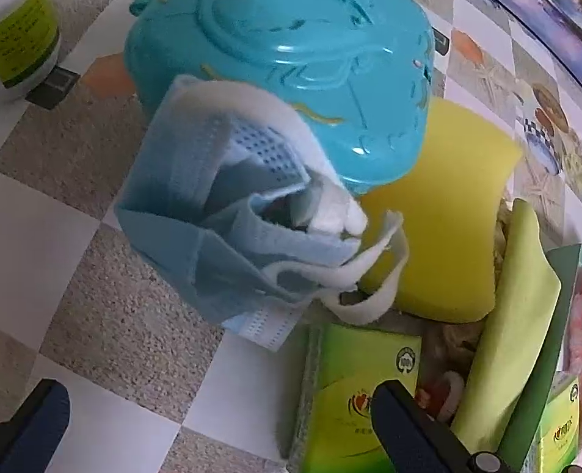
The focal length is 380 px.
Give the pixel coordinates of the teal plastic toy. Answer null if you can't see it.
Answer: (280, 48)
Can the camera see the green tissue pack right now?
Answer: Yes.
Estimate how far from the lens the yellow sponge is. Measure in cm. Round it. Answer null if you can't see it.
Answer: 14 centimetres.
